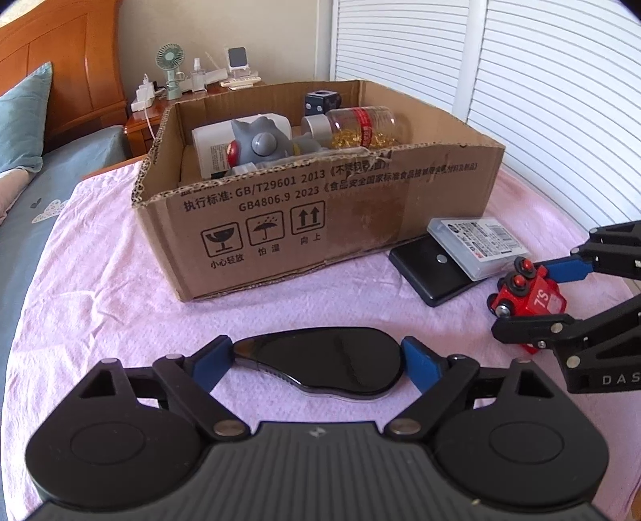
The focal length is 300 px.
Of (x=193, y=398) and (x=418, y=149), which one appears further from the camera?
(x=418, y=149)

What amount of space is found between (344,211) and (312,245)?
0.028 meters

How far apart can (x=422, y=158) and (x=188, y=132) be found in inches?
10.92

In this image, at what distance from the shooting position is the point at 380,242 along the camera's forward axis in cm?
19.9

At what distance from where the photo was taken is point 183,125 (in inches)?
11.74

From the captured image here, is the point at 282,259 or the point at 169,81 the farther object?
the point at 169,81

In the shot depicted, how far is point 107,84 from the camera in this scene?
2.132 feet

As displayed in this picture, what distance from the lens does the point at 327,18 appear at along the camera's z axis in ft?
3.004

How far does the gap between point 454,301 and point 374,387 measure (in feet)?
0.291

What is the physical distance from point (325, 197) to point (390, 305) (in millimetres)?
75

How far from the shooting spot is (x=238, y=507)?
36 millimetres

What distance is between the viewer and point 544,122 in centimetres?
36.7

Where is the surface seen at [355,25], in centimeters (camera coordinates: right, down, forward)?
(14.5, -89.3, 82.0)

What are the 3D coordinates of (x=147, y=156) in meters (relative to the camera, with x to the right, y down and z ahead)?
(-0.104, -0.069, 0.154)

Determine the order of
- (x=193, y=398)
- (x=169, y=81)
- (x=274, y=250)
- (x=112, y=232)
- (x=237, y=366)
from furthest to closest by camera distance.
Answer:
(x=169, y=81)
(x=112, y=232)
(x=274, y=250)
(x=237, y=366)
(x=193, y=398)

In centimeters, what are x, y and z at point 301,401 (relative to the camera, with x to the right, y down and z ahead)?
(-0.7, 6.4, 13.4)

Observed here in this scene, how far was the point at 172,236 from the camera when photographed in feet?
0.445

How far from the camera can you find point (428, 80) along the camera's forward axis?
63.8 centimetres

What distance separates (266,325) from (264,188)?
0.249ft

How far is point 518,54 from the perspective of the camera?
1.140 ft

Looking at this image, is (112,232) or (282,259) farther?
(112,232)

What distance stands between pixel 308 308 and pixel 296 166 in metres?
0.081

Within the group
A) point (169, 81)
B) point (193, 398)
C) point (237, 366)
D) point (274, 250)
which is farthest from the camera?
point (169, 81)
